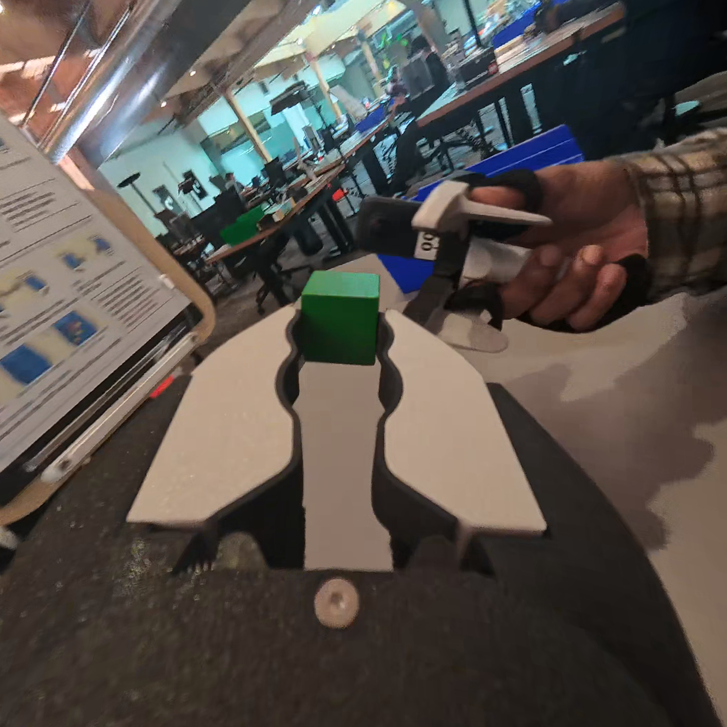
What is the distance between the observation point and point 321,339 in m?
0.13

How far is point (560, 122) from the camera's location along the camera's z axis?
1.79 metres

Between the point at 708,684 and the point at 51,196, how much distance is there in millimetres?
645

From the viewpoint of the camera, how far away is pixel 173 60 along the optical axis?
428.3 centimetres

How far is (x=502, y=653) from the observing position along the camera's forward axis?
49mm

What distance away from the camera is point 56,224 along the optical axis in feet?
1.30

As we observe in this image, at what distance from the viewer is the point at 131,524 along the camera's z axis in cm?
6.1

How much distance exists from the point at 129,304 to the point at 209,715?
19.18 inches

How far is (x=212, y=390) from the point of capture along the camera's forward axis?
8.7 cm

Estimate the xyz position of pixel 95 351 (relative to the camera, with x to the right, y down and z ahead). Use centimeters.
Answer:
(-29.4, -1.4, 39.7)

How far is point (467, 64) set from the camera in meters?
1.50

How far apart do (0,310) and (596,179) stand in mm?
509

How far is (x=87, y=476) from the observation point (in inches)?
2.63

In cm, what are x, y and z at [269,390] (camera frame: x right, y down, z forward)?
(-2.3, 0.6, 8.8)

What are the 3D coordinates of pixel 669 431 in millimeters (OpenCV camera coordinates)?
(210, 46, 280)

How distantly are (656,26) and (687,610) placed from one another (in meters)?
2.03

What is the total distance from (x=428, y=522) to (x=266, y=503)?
0.095ft

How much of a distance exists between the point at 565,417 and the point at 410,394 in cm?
28.3
